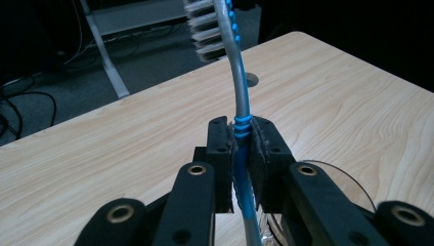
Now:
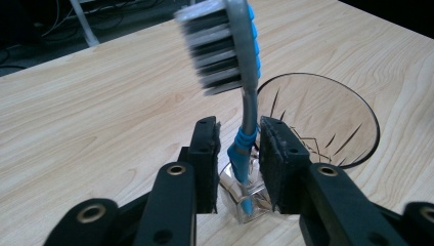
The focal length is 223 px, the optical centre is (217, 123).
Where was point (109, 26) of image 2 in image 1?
[125, 54]
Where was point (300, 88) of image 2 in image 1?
hidden
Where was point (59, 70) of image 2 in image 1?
[91, 124]
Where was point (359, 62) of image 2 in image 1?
[364, 118]
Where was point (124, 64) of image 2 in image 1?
[147, 118]
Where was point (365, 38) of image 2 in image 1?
[370, 92]
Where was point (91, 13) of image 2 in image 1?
[110, 42]
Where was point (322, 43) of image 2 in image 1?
[329, 98]
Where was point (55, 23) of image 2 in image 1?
[77, 51]
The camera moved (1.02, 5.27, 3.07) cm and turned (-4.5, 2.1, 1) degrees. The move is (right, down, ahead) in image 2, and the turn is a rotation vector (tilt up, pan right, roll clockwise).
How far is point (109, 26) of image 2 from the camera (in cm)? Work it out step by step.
In image 1: (125, 54)
Lens distortion: small
Corrected for the turn = (125, 54) rotated by (4.5, -2.1, -1) degrees = (111, 35)
Disparity in y = 35 - 26 = 9 px, too small to triangulate
Depth by eye ≈ 159.4 cm
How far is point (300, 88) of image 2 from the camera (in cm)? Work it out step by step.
In image 1: hidden, so can't triangulate
Depth by eye ≈ 17.1 cm
